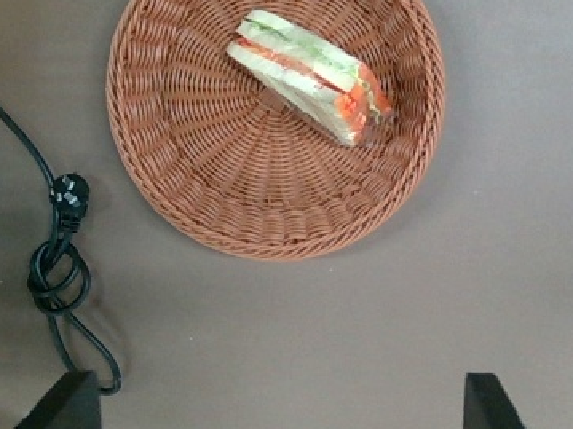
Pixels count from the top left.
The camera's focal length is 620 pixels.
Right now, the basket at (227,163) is 44cm from the gripper tips.
